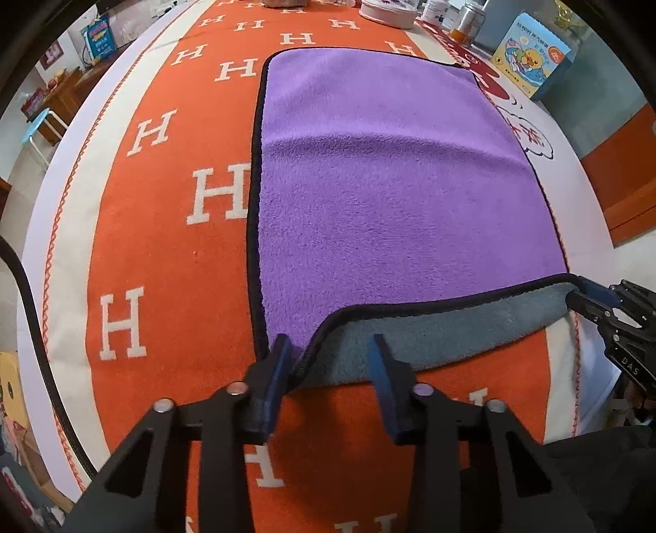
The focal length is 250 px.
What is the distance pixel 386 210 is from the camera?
16.0 cm

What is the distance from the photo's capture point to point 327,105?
0.177 m

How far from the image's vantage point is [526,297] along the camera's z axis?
154 mm

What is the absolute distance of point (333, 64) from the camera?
0.640ft

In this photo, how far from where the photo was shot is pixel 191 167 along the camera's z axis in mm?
159

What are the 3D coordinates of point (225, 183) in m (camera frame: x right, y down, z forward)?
(-0.071, -0.066, 0.158)

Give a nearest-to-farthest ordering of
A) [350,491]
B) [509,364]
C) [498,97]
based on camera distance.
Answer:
[350,491] < [509,364] < [498,97]

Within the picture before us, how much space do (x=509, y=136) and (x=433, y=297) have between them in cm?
24.1

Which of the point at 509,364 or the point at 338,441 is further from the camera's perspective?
the point at 509,364

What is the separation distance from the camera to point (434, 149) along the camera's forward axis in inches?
7.02

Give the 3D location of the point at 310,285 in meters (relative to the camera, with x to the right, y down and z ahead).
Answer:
(-0.009, 0.004, 0.143)

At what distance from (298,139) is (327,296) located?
0.382 ft

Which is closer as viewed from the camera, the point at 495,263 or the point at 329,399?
the point at 329,399

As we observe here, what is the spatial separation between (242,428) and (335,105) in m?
0.225

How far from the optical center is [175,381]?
0.412 ft

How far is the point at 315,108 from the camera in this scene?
17.5 centimetres

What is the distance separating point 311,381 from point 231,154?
0.543ft

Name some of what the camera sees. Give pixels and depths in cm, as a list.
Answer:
- towel [390,197]: 16.3 cm
- orange H-patterned tablecloth [156,254]: 14.2 cm
